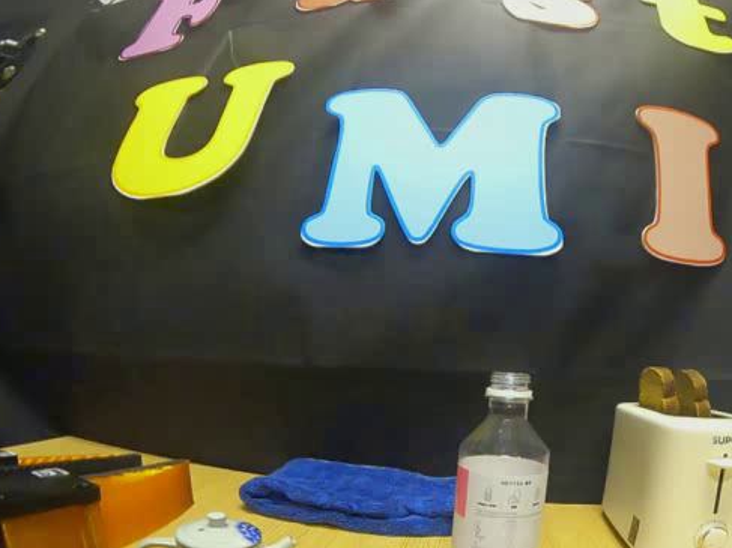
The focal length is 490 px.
the white toaster at column 686, row 482 camera range (inches): 11.8
dist the point at column 705, row 281 to the white toaster at column 686, row 482 (inches): 15.5
3D dist the point at column 465, row 23 to the point at column 498, row 48 (inches): 3.9
distance camera to the point at column 376, row 314 (inches): 24.1
depth order the point at column 498, row 310 vs the point at column 439, row 123 - farther: point at column 439, row 123
